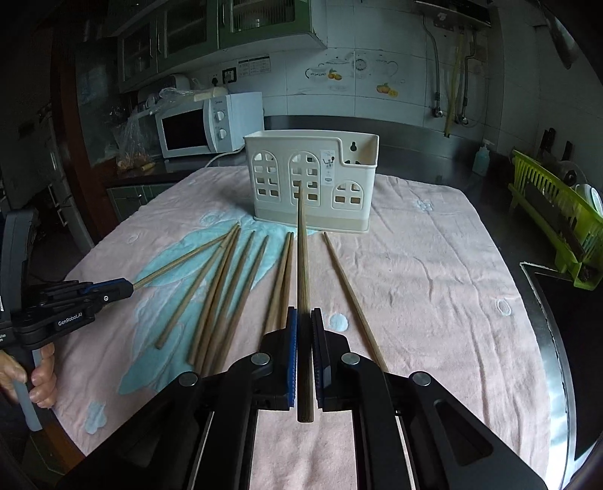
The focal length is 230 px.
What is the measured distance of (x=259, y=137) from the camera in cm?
28.9

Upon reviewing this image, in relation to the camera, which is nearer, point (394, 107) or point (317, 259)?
point (317, 259)

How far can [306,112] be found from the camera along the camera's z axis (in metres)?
0.962

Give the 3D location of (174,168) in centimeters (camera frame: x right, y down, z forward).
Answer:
(-51.2, -35.8, 79.2)

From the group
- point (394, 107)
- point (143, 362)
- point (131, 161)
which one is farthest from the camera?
point (131, 161)

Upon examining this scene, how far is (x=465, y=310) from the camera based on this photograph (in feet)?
0.722

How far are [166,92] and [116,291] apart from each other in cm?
101.2

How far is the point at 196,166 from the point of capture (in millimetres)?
758

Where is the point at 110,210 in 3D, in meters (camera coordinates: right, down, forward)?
(-1.076, -0.264, 0.971)

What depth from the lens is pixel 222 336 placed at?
8.51 inches

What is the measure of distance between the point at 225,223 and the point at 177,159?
0.769 meters

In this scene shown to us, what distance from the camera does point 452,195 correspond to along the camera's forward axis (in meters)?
0.454

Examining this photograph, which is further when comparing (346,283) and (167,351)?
(346,283)

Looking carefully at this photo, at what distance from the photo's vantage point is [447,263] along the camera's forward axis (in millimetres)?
284

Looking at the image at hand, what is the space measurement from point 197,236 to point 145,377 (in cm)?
24.1

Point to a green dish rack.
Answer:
[545,225]

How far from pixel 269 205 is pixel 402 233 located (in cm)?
21.6

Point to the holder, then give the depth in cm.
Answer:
(313, 177), 30.7 cm

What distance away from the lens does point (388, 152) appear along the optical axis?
83.4 cm
